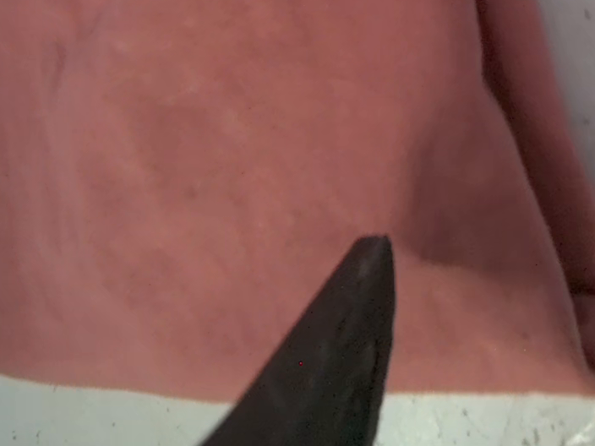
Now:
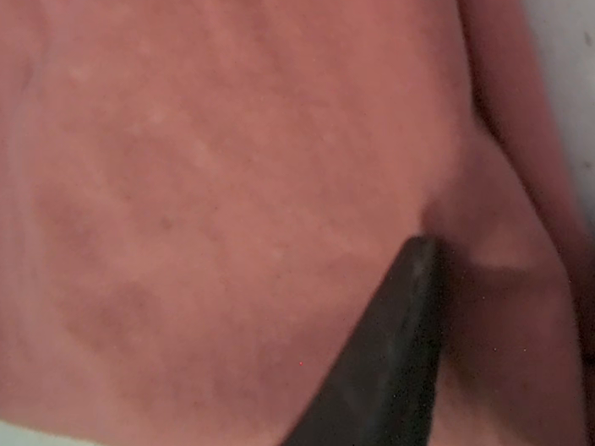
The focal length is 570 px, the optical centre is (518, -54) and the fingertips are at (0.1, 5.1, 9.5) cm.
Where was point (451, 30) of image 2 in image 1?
[466, 3]
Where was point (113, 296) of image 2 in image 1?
[141, 261]
